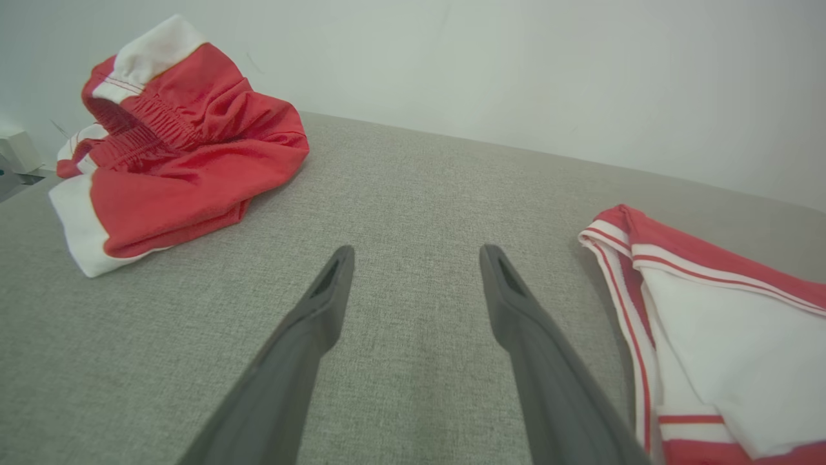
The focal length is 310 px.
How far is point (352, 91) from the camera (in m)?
0.548
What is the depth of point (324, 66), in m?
0.527
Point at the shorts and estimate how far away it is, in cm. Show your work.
Pixel: (181, 148)
Opposite edges: (106, 60), (214, 231)
Size in pixels = sqrt((214 - 106)**2 + (231 - 60)**2) = 202 px
Actual size ~ 12.7 cm
Depth = focal length * actual size / size in pixels = 310 * 12.7 / 202 = 19.5 cm
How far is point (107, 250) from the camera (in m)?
0.165
